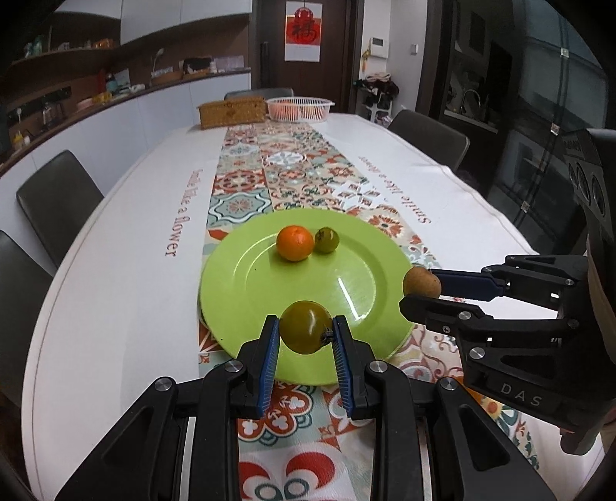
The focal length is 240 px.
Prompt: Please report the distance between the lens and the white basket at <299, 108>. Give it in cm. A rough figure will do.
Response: 72cm

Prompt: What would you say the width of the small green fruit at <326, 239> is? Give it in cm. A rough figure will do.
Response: 3cm

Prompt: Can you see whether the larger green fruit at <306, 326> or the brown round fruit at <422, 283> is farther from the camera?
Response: the brown round fruit

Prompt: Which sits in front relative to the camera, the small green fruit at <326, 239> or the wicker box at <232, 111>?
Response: the small green fruit

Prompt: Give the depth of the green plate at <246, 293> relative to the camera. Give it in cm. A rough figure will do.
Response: 23cm

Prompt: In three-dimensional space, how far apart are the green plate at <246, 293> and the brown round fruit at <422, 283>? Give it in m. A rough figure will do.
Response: 0.16m

